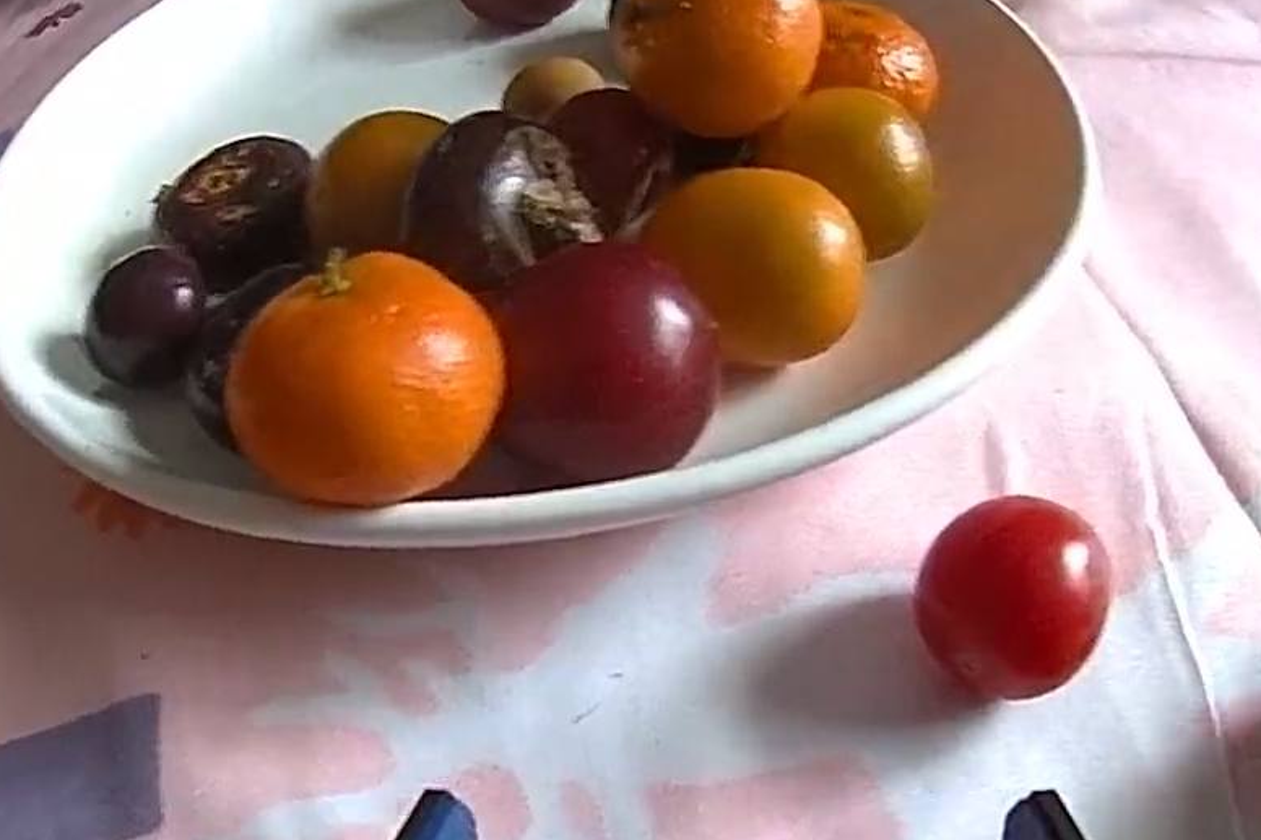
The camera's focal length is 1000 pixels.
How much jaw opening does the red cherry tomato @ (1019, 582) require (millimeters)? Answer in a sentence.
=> The width of the red cherry tomato @ (1019, 582) is 31 millimeters.
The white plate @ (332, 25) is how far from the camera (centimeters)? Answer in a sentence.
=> The white plate @ (332, 25) sits 24.9 centimeters from the camera.
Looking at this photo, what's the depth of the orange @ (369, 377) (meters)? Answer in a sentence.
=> The orange @ (369, 377) is at a depth of 0.118 meters.
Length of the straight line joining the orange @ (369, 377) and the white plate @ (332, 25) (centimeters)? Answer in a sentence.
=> The distance from the orange @ (369, 377) to the white plate @ (332, 25) is 20.1 centimeters.
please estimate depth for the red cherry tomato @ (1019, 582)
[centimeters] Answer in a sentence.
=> From the viewpoint of this photo, the red cherry tomato @ (1019, 582) is 14.2 centimeters away.
